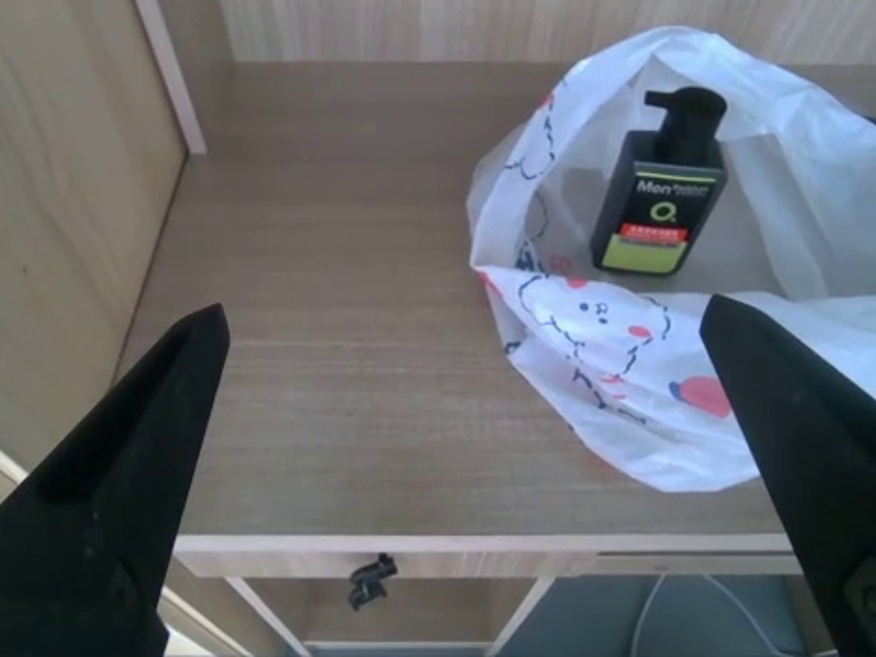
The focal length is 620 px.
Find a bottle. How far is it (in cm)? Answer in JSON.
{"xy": [669, 176], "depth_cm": 37.5}
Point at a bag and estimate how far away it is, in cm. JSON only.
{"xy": [847, 243], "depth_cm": 41.1}
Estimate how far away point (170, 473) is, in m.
0.10
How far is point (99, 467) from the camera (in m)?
0.08
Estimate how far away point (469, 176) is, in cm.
51.0
